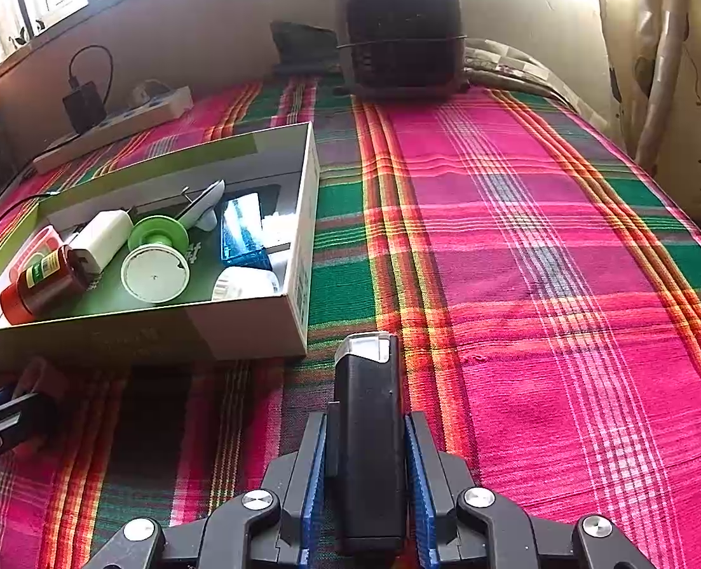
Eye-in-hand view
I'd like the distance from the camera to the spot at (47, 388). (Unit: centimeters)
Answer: approximately 13.6 cm
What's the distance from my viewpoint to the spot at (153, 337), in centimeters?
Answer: approximately 14.1 cm
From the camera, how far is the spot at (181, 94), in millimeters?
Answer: approximately 440 mm
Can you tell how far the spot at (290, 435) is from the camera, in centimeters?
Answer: approximately 12.8 cm
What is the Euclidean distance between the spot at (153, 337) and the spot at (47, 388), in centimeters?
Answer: approximately 6.6 cm
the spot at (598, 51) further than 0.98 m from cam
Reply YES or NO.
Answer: NO
